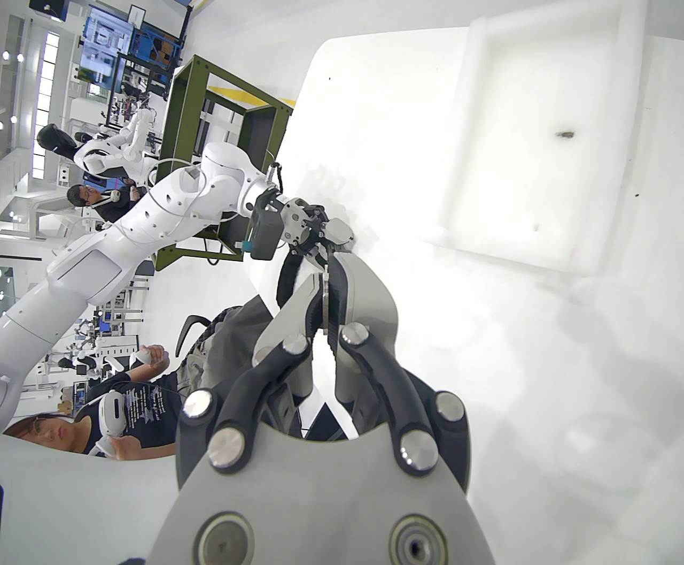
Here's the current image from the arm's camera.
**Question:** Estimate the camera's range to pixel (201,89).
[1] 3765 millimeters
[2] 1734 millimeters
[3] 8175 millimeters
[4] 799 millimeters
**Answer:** [4] 799 millimeters

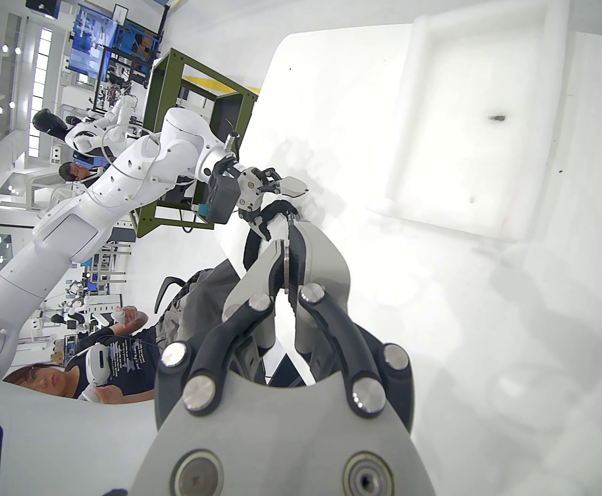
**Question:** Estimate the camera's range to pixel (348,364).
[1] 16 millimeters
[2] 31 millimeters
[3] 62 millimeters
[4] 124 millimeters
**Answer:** [3] 62 millimeters

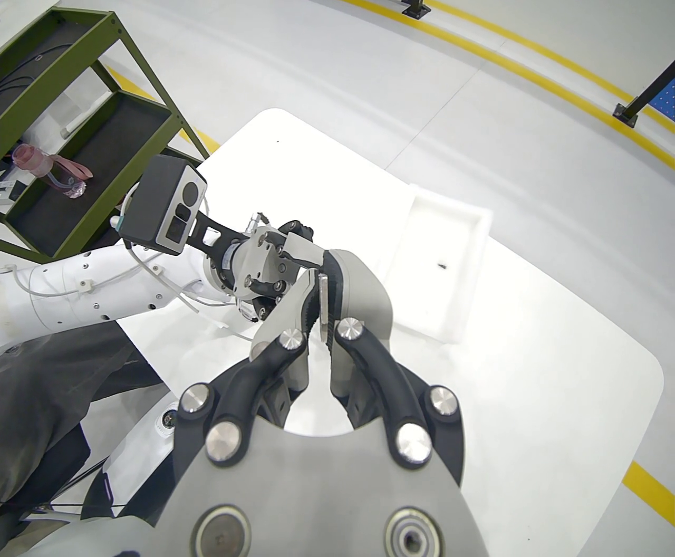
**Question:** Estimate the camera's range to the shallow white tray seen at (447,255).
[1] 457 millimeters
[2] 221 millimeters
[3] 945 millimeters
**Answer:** [1] 457 millimeters

